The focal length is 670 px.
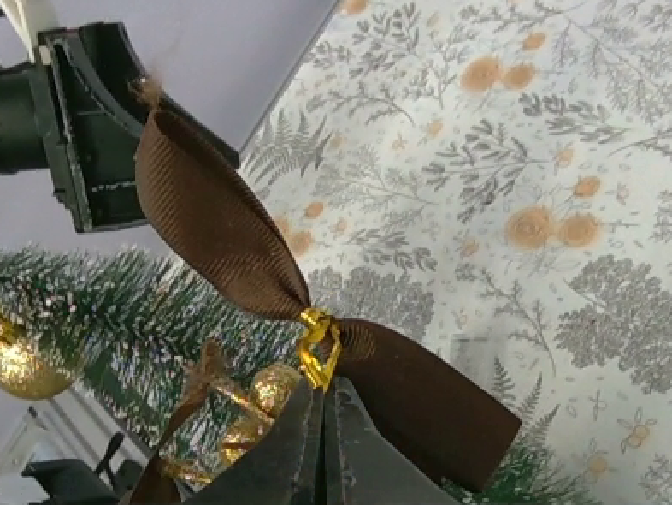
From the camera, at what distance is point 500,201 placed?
585 mm

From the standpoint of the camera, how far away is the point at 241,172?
0.797 metres

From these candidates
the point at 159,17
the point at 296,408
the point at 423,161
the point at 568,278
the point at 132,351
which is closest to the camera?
the point at 296,408

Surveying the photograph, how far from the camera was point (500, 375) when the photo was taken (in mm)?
515

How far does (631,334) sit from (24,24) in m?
0.431

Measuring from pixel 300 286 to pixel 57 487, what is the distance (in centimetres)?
47.4

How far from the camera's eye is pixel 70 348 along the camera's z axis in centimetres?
23.9

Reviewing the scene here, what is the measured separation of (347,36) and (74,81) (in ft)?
1.644

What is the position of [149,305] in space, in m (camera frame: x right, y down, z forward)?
(-0.068, 0.019, 0.243)

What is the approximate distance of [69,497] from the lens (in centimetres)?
52.0

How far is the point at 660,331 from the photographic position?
46.7 cm

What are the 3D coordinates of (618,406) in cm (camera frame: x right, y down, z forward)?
(19.7, 10.7, 46.0)

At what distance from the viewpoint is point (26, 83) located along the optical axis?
0.361 m

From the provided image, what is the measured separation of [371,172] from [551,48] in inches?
7.87

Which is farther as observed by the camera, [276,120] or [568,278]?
[276,120]

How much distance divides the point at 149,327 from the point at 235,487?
16.4cm

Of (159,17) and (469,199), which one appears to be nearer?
(469,199)

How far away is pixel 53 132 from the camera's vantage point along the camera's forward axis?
1.140ft

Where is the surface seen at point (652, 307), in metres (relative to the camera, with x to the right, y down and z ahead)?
(0.226, 0.039, 0.477)

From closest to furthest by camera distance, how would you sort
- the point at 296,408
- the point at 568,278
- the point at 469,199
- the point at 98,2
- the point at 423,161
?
1. the point at 296,408
2. the point at 568,278
3. the point at 469,199
4. the point at 423,161
5. the point at 98,2

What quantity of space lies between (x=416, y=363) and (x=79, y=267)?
15.7cm

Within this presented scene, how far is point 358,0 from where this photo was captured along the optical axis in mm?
813

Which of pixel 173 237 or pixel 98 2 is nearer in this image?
pixel 173 237
